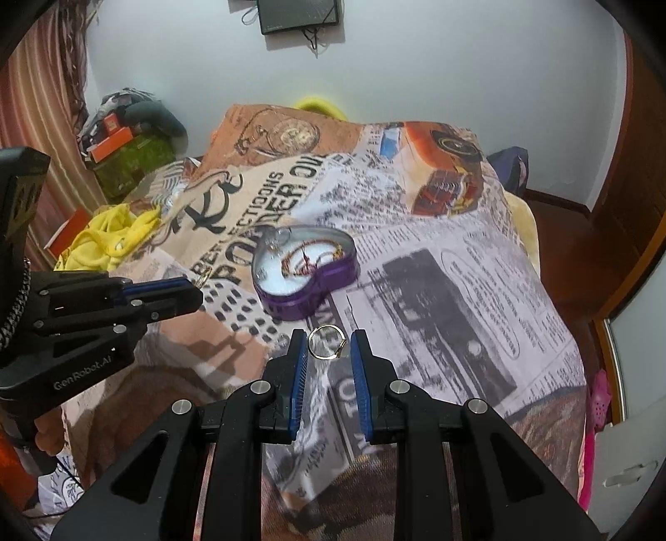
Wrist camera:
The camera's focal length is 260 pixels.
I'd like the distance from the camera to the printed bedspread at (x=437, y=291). 21.7 centimeters
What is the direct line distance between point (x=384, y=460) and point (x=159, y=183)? 120.2 centimeters
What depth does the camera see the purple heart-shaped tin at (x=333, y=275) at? 22.6 centimeters
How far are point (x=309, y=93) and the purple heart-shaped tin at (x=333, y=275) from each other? 133.4 centimeters
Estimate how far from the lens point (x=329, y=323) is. 20.9 centimeters
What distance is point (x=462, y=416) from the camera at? 6.2 centimeters
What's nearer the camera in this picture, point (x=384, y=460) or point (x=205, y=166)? point (x=384, y=460)
